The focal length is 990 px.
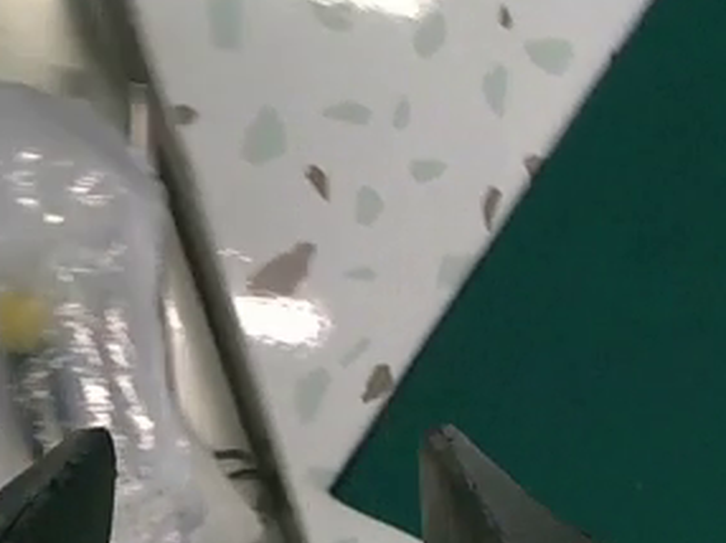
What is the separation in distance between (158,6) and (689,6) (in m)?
0.16

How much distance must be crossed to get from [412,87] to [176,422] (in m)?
0.11

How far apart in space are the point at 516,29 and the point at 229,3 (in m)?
0.08

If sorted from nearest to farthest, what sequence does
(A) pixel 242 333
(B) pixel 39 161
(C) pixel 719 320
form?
(B) pixel 39 161 → (A) pixel 242 333 → (C) pixel 719 320

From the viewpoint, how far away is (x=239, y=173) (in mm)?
247

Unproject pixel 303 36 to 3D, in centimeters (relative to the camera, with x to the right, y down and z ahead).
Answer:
(-1.5, -5.8, 24.3)

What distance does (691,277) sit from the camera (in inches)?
13.31

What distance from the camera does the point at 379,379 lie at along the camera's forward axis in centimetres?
28.8

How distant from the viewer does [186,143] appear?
237mm

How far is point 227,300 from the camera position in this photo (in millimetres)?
253

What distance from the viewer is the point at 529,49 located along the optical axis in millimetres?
277

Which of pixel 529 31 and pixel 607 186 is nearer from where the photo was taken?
pixel 529 31

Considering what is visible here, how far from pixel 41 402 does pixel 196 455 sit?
4.7cm

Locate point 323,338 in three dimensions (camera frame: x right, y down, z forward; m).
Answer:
(-0.011, 0.019, 0.274)

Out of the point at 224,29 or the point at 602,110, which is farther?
the point at 602,110

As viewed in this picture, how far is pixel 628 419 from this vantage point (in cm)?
34.5

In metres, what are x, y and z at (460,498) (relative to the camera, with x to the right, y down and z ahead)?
(0.011, 0.026, 0.112)

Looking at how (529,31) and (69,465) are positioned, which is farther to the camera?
(529,31)

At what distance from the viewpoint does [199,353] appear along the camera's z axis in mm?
256

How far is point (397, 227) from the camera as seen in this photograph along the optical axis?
0.28 metres

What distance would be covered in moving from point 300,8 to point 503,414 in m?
0.14

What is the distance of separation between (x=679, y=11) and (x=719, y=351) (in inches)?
4.94

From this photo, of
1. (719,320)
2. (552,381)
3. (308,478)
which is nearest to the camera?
(308,478)
